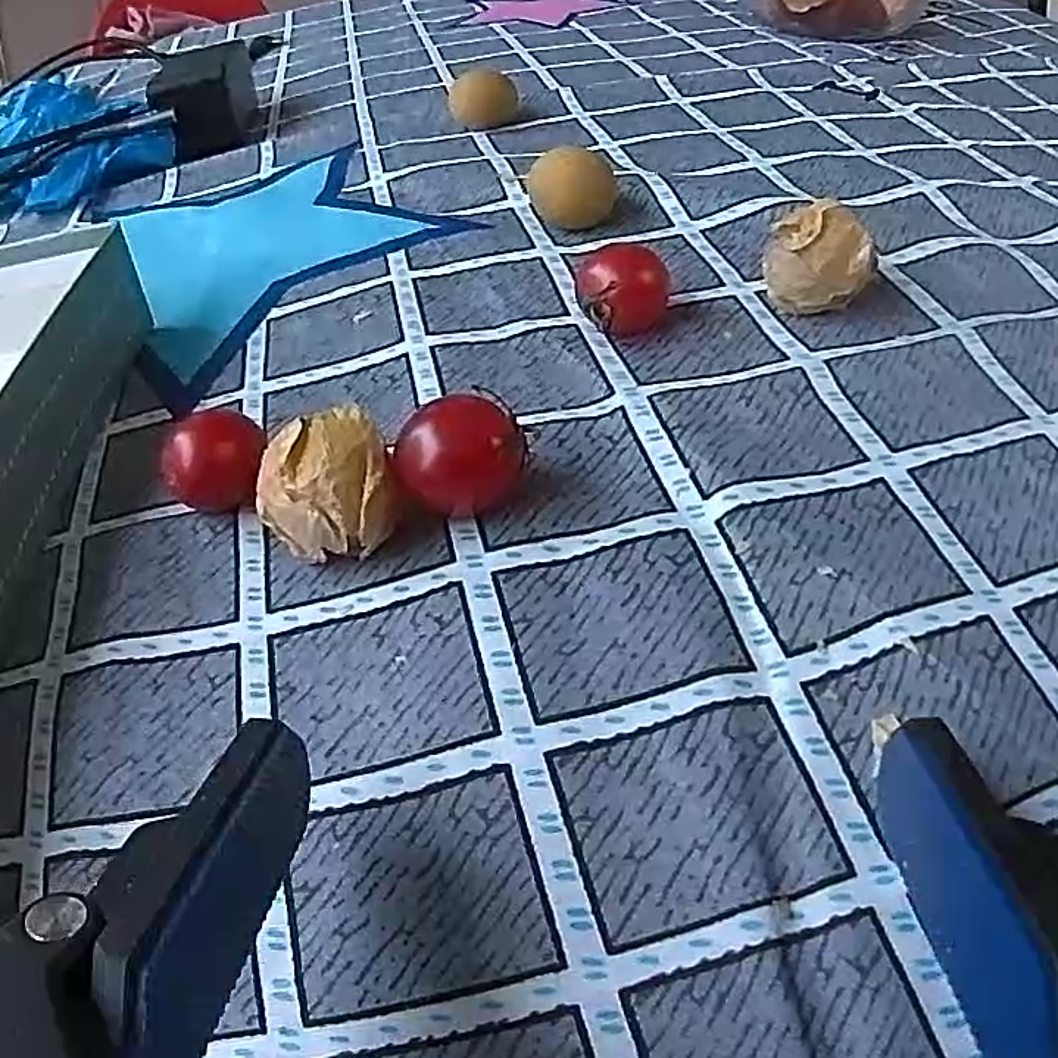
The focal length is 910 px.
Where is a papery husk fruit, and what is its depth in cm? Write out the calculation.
Location: (324, 483)
Endpoints: (295, 416), (354, 559)
Span in pixels = sqrt((354 - 295)^2 + (559 - 416)^2) = 155 px
Actual span ≈ 2.8 cm
Distance from the camera = focal length * actual span / span in pixels = 910 * 2.8 / 155 = 16.4 cm
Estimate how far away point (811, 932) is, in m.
0.109
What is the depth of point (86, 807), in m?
0.127
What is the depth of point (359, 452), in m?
0.158
